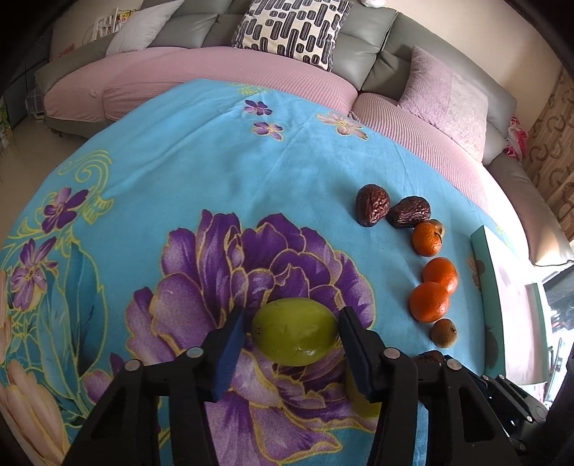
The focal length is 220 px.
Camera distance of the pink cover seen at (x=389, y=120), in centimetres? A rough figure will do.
Around 42 cm
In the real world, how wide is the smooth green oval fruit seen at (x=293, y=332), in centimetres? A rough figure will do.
Around 5 cm
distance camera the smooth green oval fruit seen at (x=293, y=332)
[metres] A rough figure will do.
Around 0.10 m
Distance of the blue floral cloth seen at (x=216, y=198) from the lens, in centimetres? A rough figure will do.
Around 16 cm
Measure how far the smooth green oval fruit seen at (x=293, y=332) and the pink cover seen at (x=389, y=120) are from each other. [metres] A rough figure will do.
Around 0.54 m
